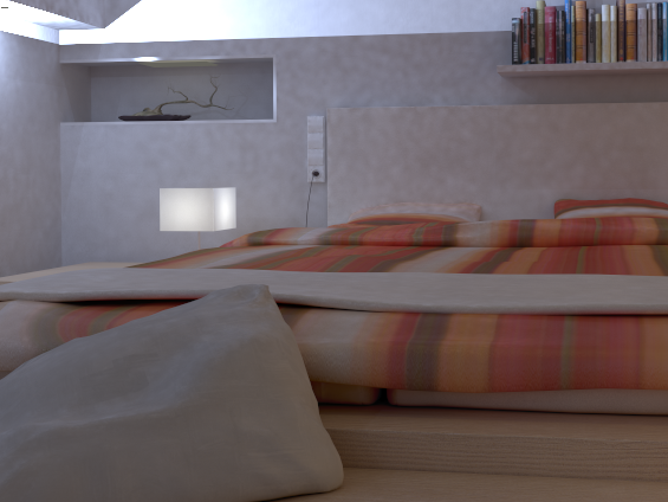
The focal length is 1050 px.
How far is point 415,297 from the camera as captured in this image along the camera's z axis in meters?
1.72

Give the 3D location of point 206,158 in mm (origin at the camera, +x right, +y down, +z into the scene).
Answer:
(-566, -415, 4698)

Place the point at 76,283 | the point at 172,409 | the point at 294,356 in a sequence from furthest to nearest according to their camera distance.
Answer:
the point at 76,283 → the point at 294,356 → the point at 172,409

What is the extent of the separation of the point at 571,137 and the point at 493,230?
3.59ft

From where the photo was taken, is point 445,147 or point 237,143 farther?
point 237,143

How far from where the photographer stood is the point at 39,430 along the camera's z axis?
128cm

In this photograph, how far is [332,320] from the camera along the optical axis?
5.37 ft

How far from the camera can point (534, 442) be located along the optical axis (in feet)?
4.59

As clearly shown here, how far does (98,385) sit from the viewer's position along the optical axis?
1383mm

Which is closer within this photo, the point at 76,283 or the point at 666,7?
the point at 76,283

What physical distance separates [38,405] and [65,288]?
50 centimetres

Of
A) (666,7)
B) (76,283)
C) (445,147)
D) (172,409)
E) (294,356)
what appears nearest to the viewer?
(172,409)

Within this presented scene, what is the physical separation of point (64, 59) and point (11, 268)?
1006 millimetres

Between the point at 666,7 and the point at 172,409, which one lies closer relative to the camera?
the point at 172,409

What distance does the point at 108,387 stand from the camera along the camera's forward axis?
1.38m

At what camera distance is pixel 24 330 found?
1690 mm

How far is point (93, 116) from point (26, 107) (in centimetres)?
59

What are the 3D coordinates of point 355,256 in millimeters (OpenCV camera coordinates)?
(52, 12, 2522)

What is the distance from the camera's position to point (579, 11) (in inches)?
159

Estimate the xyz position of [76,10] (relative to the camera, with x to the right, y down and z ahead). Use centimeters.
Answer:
(-110, -103, 451)

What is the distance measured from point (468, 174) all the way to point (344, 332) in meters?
2.81

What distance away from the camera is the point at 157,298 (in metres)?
1.78

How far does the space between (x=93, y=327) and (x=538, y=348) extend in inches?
27.2
